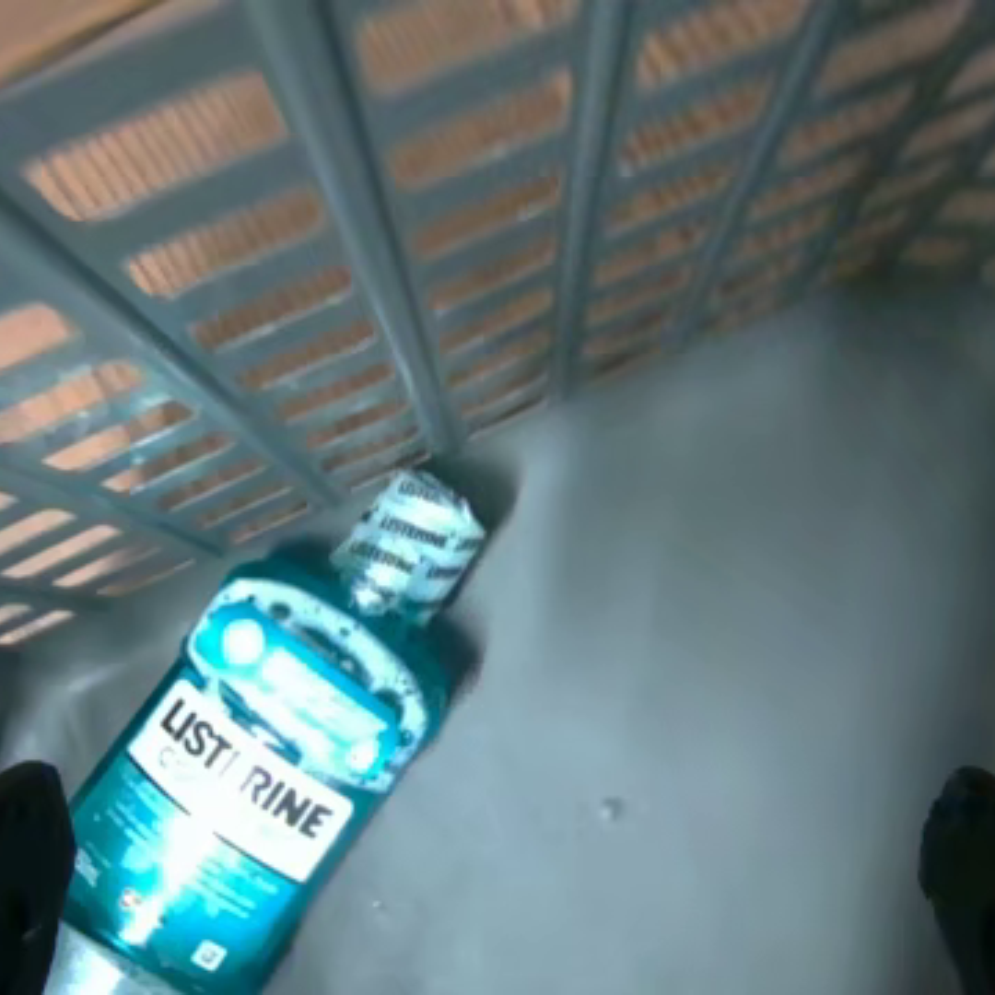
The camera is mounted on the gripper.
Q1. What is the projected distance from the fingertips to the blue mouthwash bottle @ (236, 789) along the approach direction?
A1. Around 10.3 centimetres

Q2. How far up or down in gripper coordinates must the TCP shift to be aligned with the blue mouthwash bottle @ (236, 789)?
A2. Down by 9.6 centimetres

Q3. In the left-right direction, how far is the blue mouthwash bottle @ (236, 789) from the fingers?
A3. Left by 6.5 centimetres

